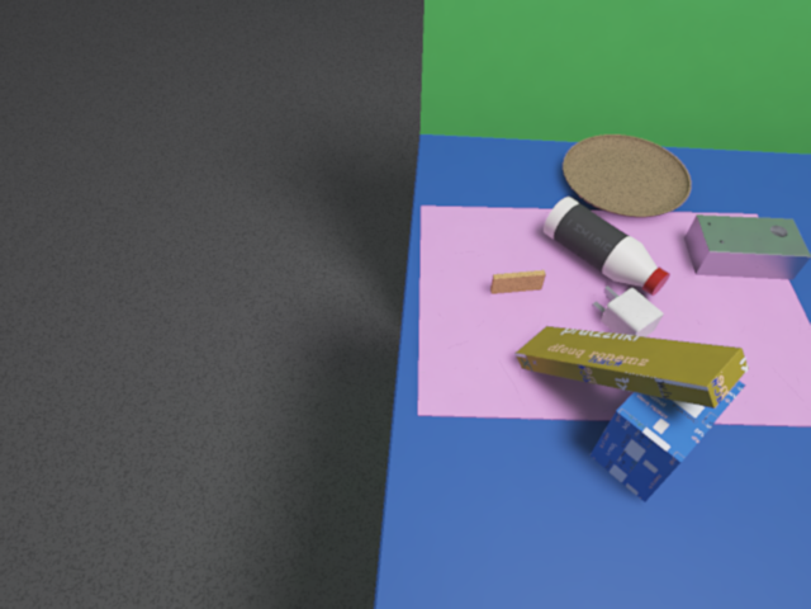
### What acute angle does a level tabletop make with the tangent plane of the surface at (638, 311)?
Approx. 0°.

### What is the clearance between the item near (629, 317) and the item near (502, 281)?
Approx. 2.2 in.

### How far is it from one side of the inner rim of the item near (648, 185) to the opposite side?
Approx. 6.2 in.

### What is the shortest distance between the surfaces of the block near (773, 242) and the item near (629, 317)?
Approx. 4.0 in.

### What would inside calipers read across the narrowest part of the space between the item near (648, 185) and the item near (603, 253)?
Approx. 1.5 in.

